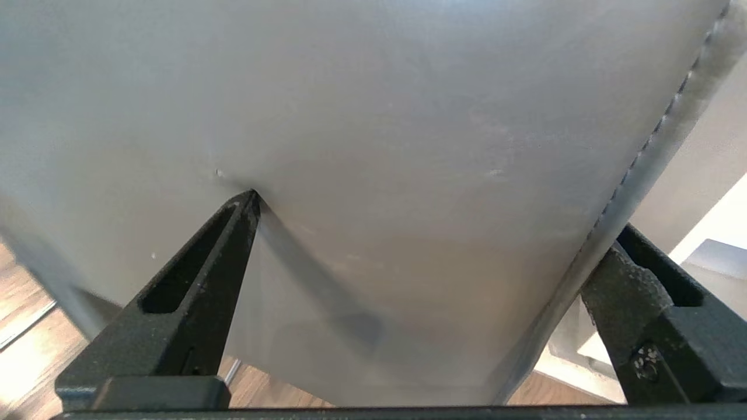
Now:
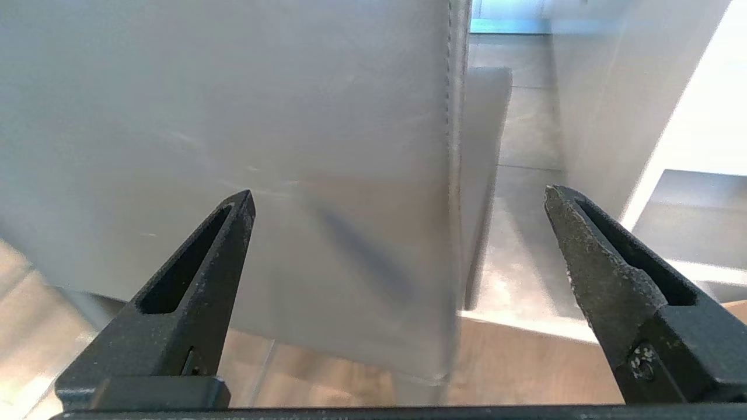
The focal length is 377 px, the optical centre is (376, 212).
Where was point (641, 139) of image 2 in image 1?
[691, 205]
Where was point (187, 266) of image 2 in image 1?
on the gripper
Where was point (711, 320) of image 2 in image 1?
on the gripper
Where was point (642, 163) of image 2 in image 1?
[688, 231]
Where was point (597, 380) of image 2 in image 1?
out of view
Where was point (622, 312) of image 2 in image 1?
on the gripper
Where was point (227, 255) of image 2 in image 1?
on the gripper
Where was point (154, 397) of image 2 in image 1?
on the gripper
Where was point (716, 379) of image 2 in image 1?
on the gripper
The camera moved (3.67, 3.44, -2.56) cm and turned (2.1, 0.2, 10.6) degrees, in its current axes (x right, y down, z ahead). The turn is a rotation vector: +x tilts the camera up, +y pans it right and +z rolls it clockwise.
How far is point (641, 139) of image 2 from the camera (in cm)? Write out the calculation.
Match in image 1: (691, 205)
Lens distortion: small
Corrected for the turn = (691, 205) rotated by (-2.1, -0.2, -10.6) degrees = (683, 161)
Parallax in x = 683 - 641 = 42 px
Pixels from centre = 683 - 376 = 307 px
Depth = (focal length × move right - pixels from centre × move ahead) / parallax = (377 × 3.67 - 307 × (-2.56)) / 42 = (1383.59 - (-785.92)) / 42 = 2169.51 / 42 = 51.7 cm
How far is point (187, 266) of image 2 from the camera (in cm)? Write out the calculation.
Match in image 1: it moves with the camera, so can't triangulate
Depth ≈ 8.6 cm
